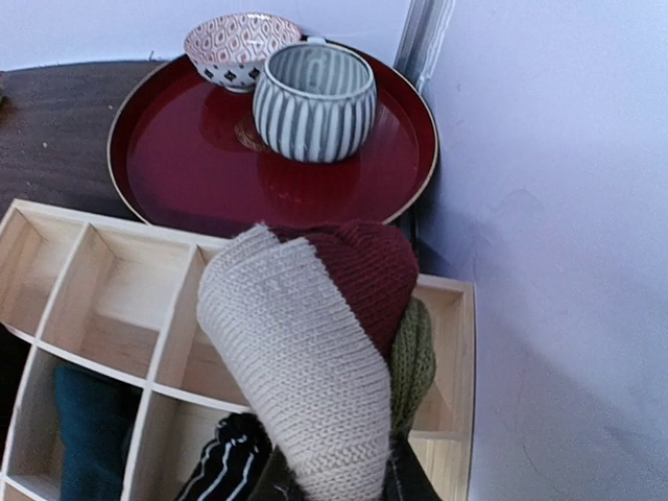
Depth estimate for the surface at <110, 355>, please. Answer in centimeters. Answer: Somewhere near 19.7 centimeters.
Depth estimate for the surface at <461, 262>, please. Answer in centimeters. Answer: Somewhere near 22.8 centimeters.
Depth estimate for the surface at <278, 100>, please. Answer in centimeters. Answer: Somewhere near 23.5 centimeters.
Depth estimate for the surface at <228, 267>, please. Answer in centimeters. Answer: Somewhere near 8.3 centimeters.
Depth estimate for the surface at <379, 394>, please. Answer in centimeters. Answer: Somewhere near 7.2 centimeters.
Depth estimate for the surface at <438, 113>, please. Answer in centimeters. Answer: Somewhere near 31.2 centimeters.
